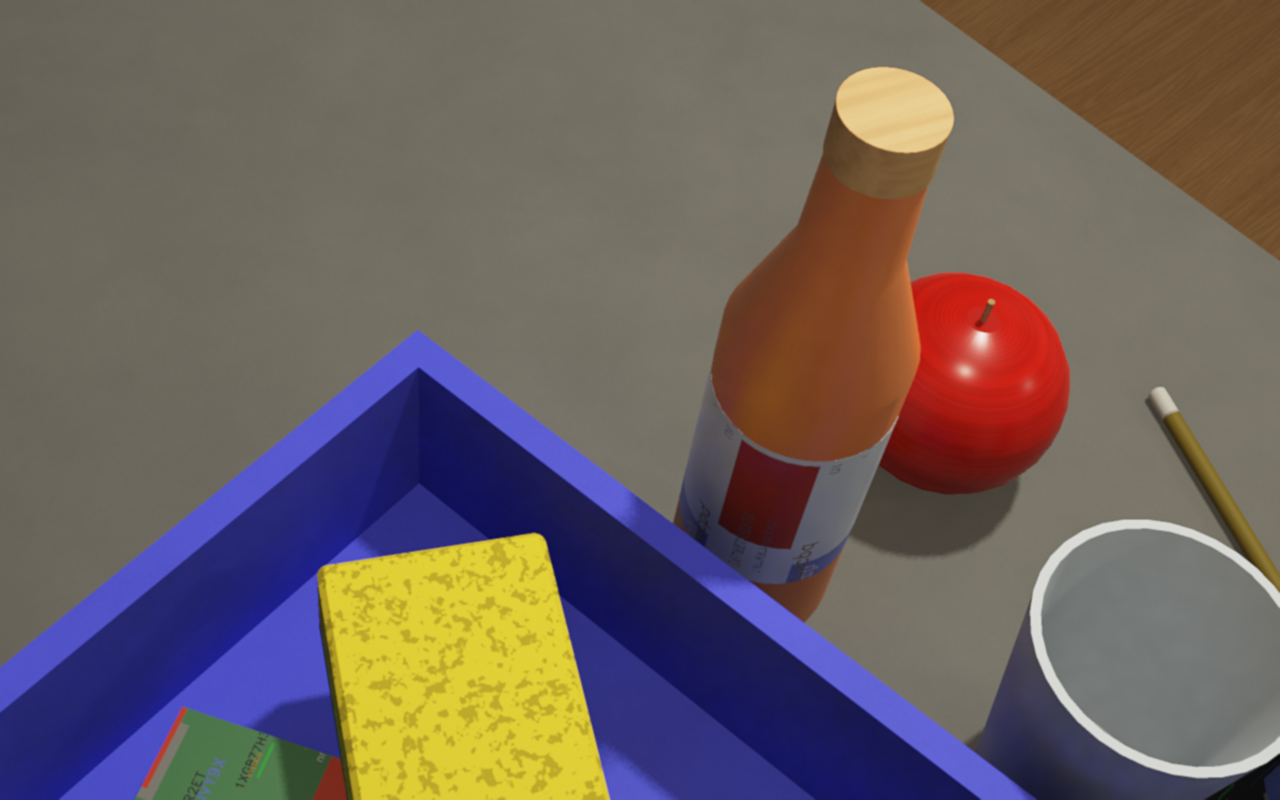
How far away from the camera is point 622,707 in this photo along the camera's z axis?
553 mm

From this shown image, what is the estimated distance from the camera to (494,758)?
0.46m

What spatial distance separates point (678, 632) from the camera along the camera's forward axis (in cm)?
53.2

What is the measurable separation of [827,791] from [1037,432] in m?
0.15

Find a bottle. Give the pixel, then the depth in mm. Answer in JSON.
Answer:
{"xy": [818, 351], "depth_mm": 453}

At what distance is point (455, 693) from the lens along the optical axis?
18.53 inches

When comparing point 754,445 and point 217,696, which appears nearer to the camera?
point 754,445

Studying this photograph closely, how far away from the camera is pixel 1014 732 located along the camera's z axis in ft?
1.64

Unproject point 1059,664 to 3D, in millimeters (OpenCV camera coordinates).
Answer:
(142, 90, 549)

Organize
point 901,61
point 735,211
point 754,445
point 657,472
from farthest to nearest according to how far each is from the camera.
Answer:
point 901,61, point 735,211, point 657,472, point 754,445

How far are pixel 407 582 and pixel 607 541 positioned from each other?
7.1 centimetres

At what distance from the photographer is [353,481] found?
0.55m

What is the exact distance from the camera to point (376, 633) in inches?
18.79

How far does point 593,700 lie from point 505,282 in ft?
0.62

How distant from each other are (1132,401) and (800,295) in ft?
0.86

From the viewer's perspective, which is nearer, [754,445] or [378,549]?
[754,445]

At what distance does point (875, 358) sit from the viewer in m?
0.46

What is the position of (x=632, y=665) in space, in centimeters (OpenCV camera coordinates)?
(-0.3, 9.2, 56.3)
